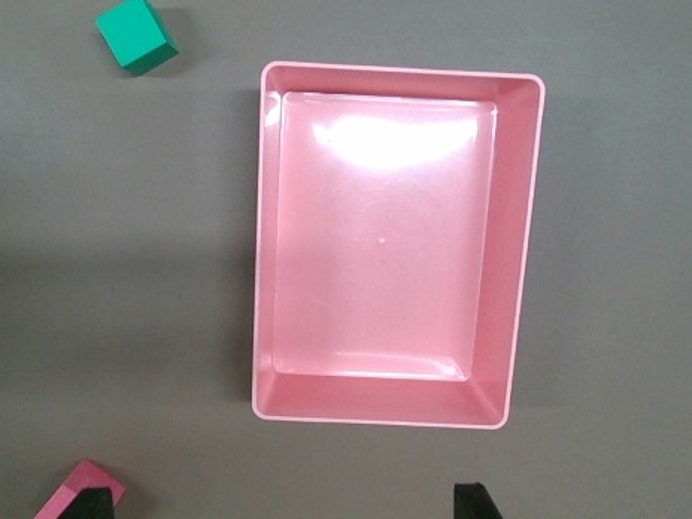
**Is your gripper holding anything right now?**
My gripper doesn't appear to be holding anything between its fingers, though one fingertip overlaps a pink block in view.

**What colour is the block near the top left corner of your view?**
The block near the top left corner is green.

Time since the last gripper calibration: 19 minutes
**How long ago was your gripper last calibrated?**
My gripper was last calibrated 19 minutes ago.

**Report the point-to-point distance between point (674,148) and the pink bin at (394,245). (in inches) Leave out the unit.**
12.0

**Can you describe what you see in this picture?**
I see an empty pink bin on a plain grey surface, with a green block at the top left, a pink block at the bottom left, and two dark gripper fingertips at the bottom edge.

